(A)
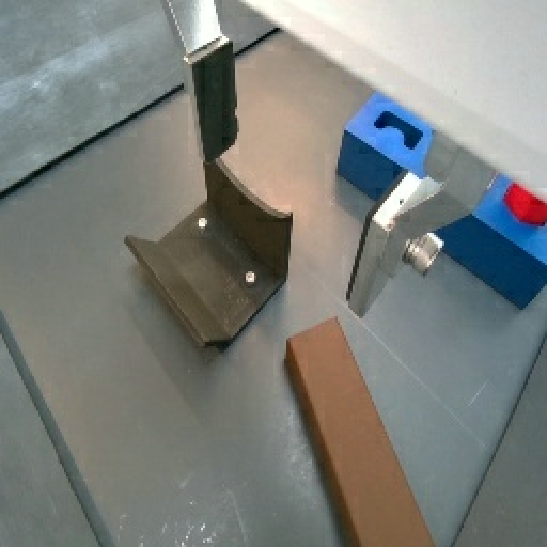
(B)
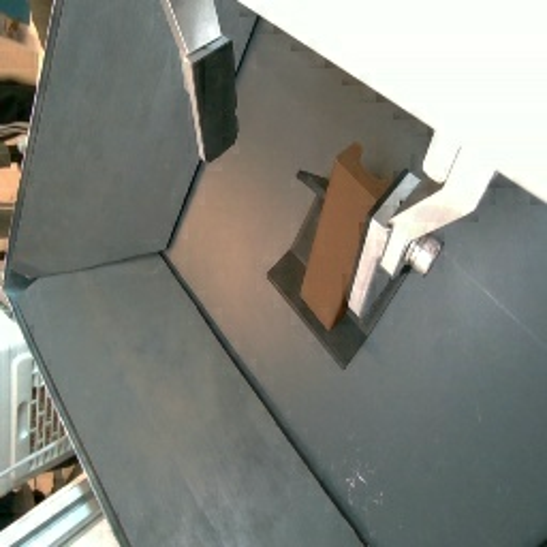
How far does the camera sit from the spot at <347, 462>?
0.397 m
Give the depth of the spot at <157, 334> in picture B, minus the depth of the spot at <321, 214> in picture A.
0.097 m
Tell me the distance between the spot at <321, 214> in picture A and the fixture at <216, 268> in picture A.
0.131 m
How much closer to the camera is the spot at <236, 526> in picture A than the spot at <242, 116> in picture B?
0.194 m
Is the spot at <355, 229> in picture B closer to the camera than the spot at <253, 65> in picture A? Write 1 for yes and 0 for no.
1
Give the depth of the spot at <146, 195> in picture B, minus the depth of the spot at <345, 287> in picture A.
0.146 m
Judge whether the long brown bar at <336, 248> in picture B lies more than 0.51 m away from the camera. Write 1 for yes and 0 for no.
0
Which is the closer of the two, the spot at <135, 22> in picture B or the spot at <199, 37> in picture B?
the spot at <199, 37> in picture B
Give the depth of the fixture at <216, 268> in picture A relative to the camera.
0.340 m
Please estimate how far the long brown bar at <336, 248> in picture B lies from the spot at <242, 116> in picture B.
0.218 m
